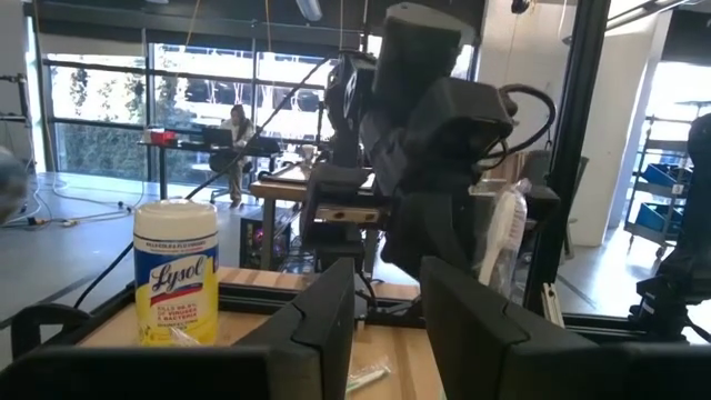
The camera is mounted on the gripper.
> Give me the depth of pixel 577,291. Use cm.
Maybe 290.0 centimeters.
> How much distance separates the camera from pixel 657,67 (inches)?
Estimated at 152.0 inches.
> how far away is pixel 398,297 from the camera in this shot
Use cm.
Depth: 73.8 centimeters.
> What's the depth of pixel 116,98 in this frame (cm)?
Maybe 448.4 centimeters.
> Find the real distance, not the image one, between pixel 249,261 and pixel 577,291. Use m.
That's roughly 2.576 meters.
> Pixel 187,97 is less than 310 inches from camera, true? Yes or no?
yes
